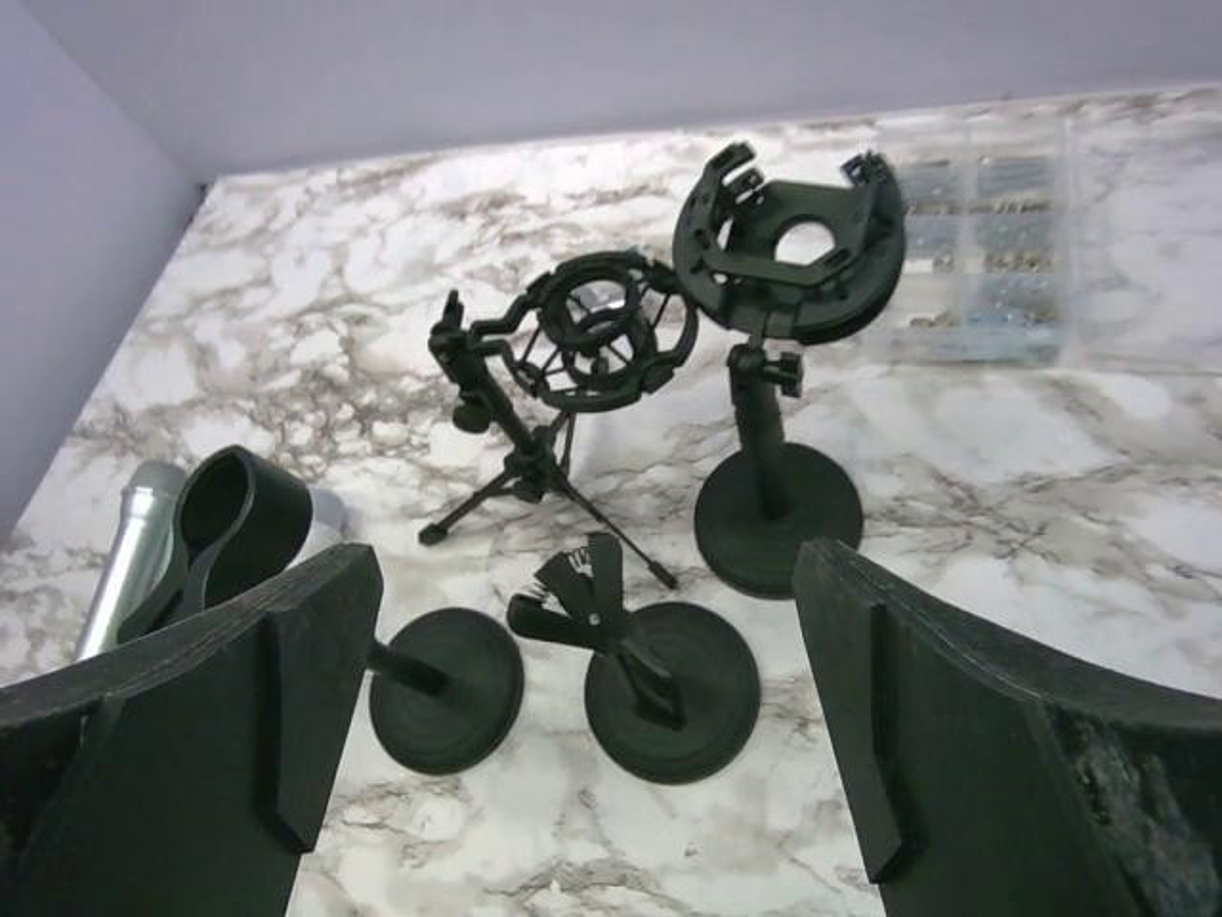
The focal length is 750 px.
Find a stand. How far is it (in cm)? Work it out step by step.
Location: (690, 650)
Endpoints: (587, 713), (693, 606)
Apparent span = sqrt((693 - 587)^2 + (713 - 606)^2) = 151 px
Real span: about 9.5 cm
Distance from the camera = focal length * real span / apparent span = 750 * 9.5 / 151 = 47.2 cm
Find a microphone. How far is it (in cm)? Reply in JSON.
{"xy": [138, 558], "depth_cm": 61.0}
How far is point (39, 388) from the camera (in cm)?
76.8
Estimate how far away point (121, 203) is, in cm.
84.6
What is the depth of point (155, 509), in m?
0.622
